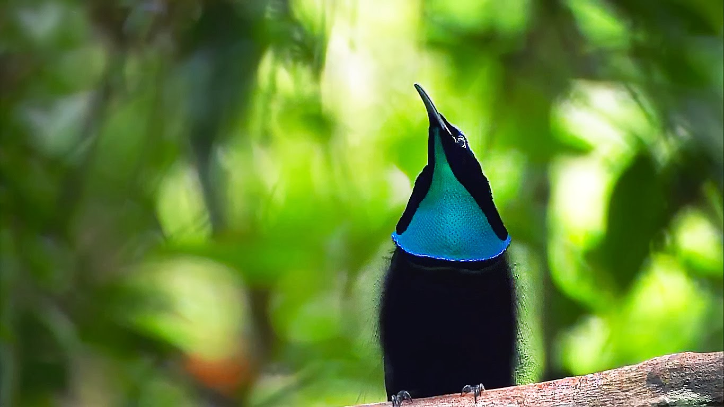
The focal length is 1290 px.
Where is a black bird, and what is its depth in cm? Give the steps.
Position in the image: (449, 280)
Edge pixels: (425, 93), (447, 392)
Size in the image = sqrt((447 - 425)^2 + (392 - 93)^2) = 300 px
Actual size: about 24.0 cm
Distance = focal length * actual size / size in the image = 1290 * 24.0 / 300 = 103.2 cm
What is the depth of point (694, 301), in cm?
149.3
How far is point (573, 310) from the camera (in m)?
1.437
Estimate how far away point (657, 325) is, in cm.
150.9
